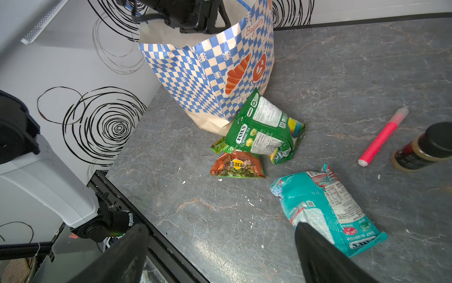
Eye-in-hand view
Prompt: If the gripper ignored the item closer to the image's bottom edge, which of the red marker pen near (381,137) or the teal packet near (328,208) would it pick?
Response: the red marker pen

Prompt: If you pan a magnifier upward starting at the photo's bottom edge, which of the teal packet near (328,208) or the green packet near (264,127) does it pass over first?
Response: the teal packet

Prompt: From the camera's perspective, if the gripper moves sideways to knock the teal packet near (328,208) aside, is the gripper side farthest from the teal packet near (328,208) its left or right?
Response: left

